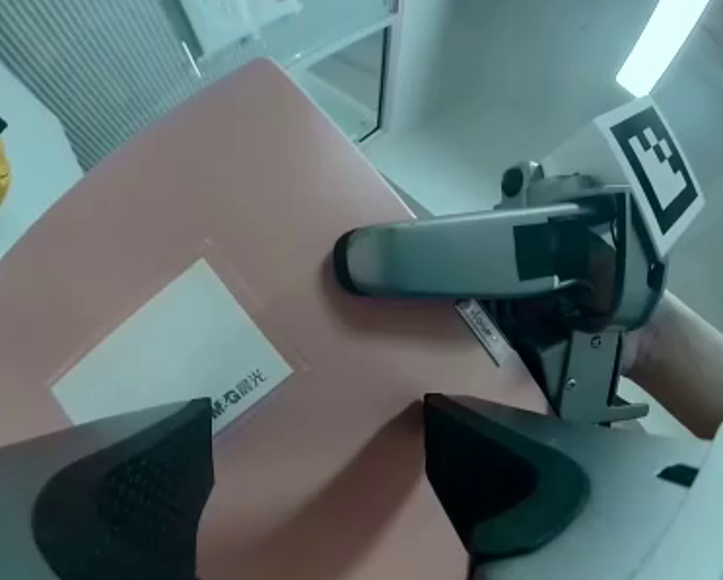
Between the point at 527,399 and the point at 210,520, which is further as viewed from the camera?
the point at 527,399

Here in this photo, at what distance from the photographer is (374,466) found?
105 mm

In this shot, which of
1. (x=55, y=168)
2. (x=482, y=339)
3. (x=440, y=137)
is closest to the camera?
(x=482, y=339)

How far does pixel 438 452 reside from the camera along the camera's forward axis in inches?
2.69

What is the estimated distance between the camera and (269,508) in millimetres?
95

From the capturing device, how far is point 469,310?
13.5cm

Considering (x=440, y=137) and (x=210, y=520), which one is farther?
(x=440, y=137)

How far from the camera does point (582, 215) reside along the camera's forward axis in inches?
4.70

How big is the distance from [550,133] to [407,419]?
2.785 metres

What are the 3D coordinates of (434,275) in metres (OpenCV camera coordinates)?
(0.028, -0.005, 0.113)

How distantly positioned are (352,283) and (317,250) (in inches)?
0.78

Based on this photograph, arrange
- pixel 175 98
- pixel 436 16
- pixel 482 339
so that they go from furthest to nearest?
1. pixel 436 16
2. pixel 175 98
3. pixel 482 339

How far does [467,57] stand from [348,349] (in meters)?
2.695

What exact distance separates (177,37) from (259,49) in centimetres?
36.3

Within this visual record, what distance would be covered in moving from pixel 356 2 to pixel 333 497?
1.734m

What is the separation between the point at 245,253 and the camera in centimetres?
11.0

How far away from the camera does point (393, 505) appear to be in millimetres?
106

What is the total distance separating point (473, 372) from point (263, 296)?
100mm

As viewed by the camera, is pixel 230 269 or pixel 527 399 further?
pixel 527 399

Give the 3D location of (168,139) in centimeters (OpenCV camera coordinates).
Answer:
(-8.3, -6.5, 10.0)

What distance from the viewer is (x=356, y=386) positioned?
0.401 ft

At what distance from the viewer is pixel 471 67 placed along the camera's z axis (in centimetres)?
193.7

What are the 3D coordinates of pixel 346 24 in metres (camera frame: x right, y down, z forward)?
(-0.035, -1.310, 1.116)
